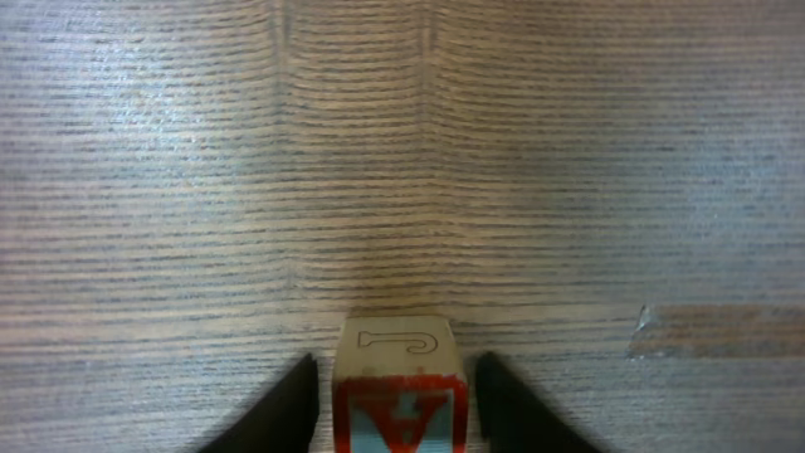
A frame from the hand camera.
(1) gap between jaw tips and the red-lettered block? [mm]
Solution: ~9 mm
